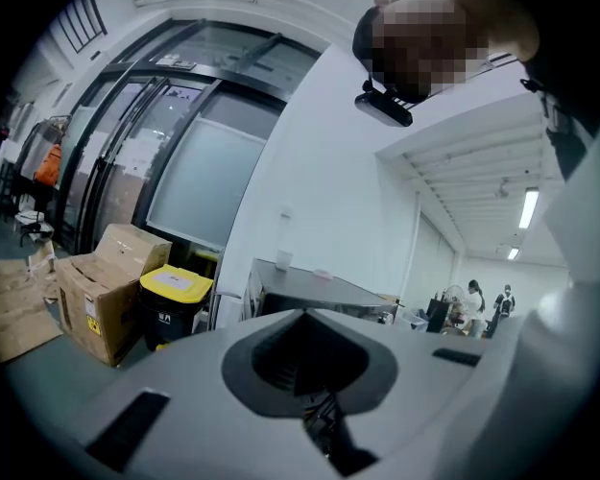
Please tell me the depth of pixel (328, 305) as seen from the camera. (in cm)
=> Pixel (328, 305) sits about 37.3 cm away.
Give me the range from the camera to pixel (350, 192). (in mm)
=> 1341 mm from the camera.
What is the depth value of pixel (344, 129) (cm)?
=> The depth is 128.2 cm.
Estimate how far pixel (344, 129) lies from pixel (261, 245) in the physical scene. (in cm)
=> ~145.1 cm
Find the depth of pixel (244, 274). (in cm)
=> Roughly 103.6 cm.
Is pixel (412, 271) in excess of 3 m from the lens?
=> No.
